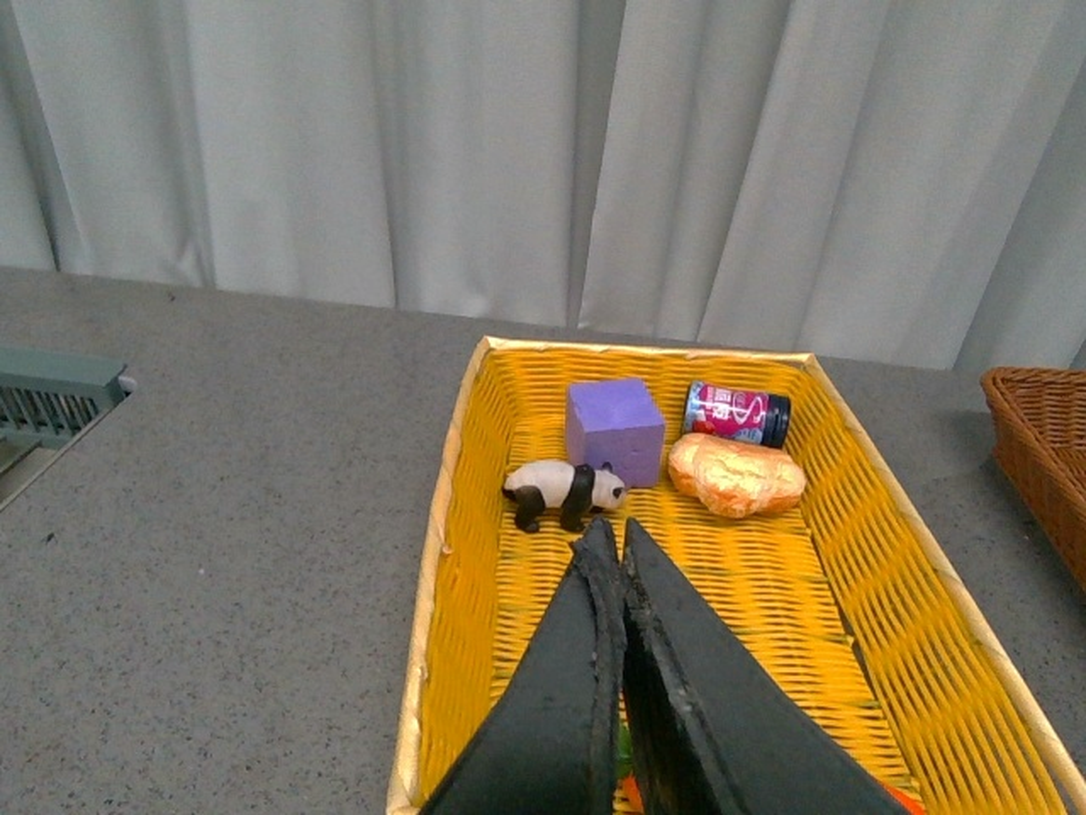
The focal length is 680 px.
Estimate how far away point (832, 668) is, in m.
0.38
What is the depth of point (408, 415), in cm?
57.1
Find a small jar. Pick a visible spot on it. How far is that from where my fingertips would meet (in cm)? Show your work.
Where the fingertips would meet: at (611, 541), depth ≈ 10.2 cm
Small jar: at (752, 416), depth ≈ 51.0 cm
Forward = object depth - fingertip depth = 51.0 - 10.2 = 40.8 cm
Right of the fingertips ≈ 14.8 cm
Down from the fingertips ≈ -1.9 cm
Total distance = sqrt(forward^2 + right^2 + down^2) = sqrt(40.8^2 + 14.8^2 + (-1.9)^2) = 43.4 cm
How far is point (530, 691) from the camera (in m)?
0.07
